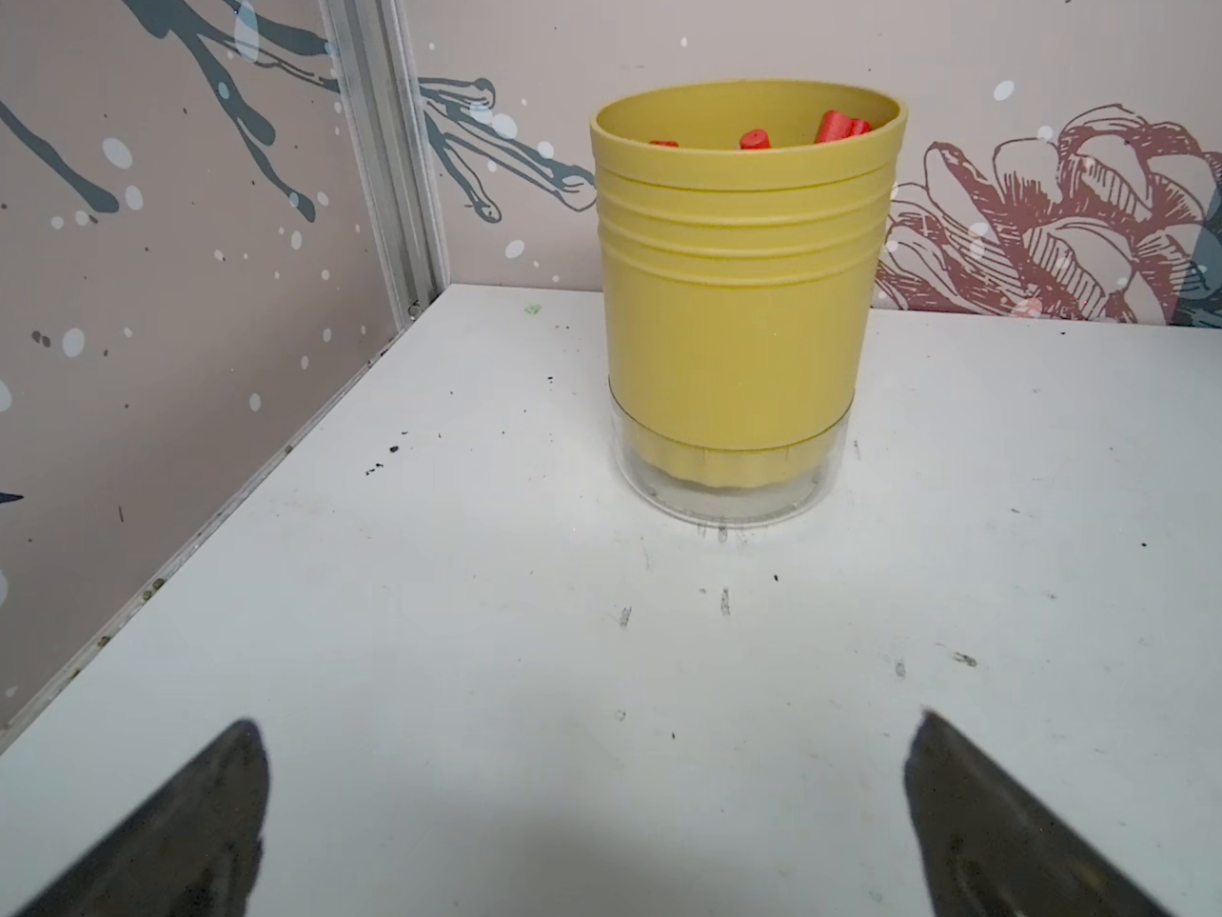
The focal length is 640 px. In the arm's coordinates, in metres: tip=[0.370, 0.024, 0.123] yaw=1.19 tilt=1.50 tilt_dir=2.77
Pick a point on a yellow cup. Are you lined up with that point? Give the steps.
Yellow cup: at (740, 239)
Spot straight below the gripper: below the image
Error right in the image ≈ 0.056 m
Error up in the image ≈ 0.147 m
Image right, in the arm's axes = (cos(yaw), sin(yaw)) = (cos(1.19), sin(1.19)) = (0.372, 0.928)
Image up, in the arm's axes = (-sin(yaw), cos(yaw)) = (-0.928, 0.372)
Move = error right · image right + error up · image up = 0.056 · (0.372, 0.928) + 0.147 · (-0.928, 0.372) = (-0.116, 0.107) m
New position = tip + move = (0.370, 0.024) + (-0.116, 0.107) = (0.254, 0.131) m
Distance to move = √((-0.116)² + 0.107²) = 0.158 m
Lined up (within 0.02 m)? 0.158 ≥ 0.02, so no
